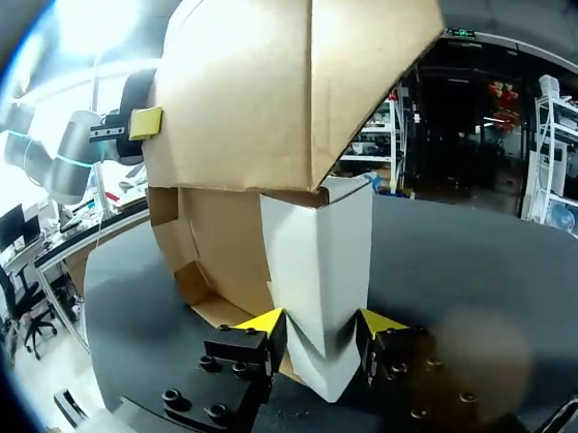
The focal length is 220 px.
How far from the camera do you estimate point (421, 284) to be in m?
0.210

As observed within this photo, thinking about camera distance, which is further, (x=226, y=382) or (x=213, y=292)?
(x=213, y=292)

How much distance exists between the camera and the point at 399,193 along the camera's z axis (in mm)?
2420

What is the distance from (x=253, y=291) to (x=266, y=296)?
16mm

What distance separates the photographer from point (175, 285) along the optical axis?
27.2 centimetres

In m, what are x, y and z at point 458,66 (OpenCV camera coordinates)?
(3.106, -3.036, 2.471)

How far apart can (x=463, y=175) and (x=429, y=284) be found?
13.720ft

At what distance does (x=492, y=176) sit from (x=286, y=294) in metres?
4.471

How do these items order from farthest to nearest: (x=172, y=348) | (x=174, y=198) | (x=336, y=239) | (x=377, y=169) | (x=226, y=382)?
(x=377, y=169) → (x=174, y=198) → (x=172, y=348) → (x=336, y=239) → (x=226, y=382)

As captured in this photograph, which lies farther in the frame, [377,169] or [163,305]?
[377,169]

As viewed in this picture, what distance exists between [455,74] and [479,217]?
4.435 m

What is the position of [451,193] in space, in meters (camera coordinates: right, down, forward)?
(2.630, -0.413, 2.829)

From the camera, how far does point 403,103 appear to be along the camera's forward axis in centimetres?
225.8

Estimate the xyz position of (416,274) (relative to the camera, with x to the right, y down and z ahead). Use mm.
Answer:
(157, 72, 231)

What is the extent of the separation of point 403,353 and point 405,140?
9.656 feet

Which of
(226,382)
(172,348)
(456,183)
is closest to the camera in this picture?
(226,382)

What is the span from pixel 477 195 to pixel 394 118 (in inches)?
85.32

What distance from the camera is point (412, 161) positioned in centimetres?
239.0

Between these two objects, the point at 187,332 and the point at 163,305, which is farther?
the point at 163,305

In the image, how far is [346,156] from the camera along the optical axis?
2637 mm

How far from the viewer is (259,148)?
6.9cm

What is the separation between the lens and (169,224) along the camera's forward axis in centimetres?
23.4

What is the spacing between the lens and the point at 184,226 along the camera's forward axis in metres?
0.230
